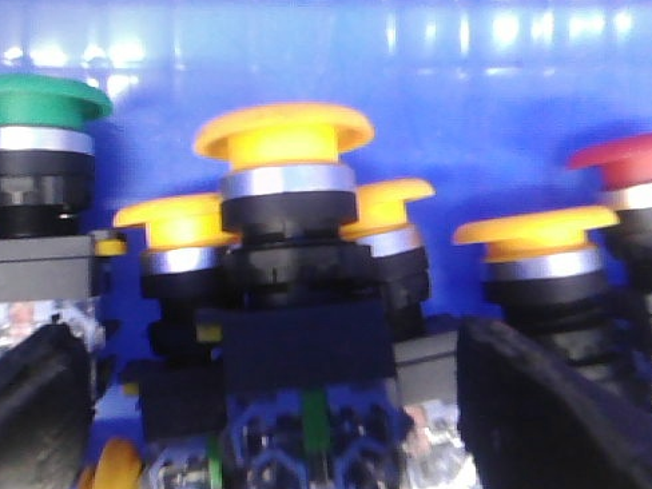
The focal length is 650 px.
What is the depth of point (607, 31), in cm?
19.4
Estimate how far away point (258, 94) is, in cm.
18.9
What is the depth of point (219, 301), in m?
0.151
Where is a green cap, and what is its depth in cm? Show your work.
Position in the image: (12, 98)
Edges: (29, 124), (31, 74)
Apparent size = sqrt((31 - 29)^2 + (124 - 74)^2) = 50 px
Actual size: about 1.2 cm
Depth = focal length * actual size / apparent size = 650 * 1.2 / 50 = 15.6 cm
